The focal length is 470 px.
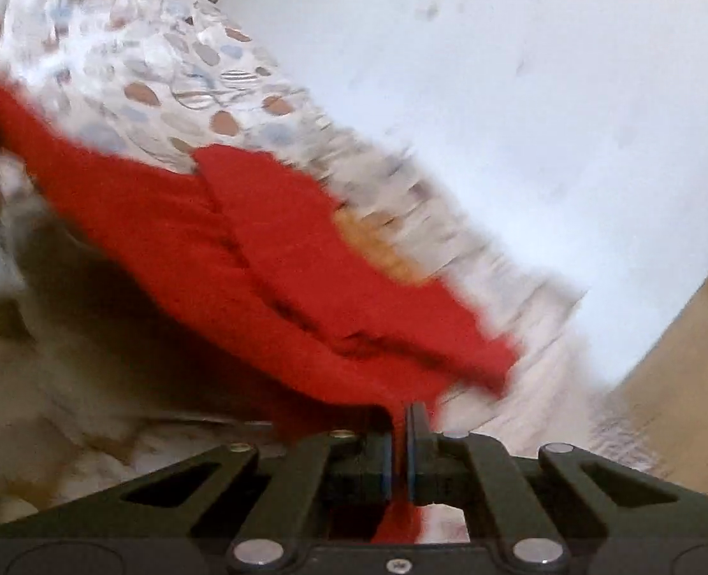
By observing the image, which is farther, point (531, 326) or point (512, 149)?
point (512, 149)

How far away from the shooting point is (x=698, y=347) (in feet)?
3.66

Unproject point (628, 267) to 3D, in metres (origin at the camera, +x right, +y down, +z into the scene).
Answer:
(0.932, -0.073, 1.434)

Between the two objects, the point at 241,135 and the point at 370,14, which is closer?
the point at 241,135

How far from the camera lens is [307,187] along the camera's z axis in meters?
0.65

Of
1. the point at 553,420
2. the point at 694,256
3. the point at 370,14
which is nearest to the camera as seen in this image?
the point at 553,420

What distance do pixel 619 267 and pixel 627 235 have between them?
114 millimetres

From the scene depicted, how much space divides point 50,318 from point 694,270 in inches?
68.96

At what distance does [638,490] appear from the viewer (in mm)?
67

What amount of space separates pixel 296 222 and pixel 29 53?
1.985 feet

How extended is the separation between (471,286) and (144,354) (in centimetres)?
58.5

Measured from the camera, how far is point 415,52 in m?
1.58

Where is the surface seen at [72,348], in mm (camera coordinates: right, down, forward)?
(-161, 33, 237)

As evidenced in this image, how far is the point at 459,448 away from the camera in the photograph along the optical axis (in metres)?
0.10

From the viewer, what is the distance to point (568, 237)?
1496mm

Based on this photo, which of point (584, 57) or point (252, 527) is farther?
point (584, 57)

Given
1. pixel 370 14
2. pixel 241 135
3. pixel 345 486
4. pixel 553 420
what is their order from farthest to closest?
pixel 370 14 → pixel 241 135 → pixel 553 420 → pixel 345 486

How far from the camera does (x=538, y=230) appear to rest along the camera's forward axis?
1.53m

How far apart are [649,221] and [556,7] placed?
2.772ft

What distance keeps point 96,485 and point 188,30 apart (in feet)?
3.09

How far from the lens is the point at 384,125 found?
5.435 feet

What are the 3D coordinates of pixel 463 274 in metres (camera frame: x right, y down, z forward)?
(0.178, -0.022, 0.765)

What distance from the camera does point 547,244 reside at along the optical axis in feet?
5.00
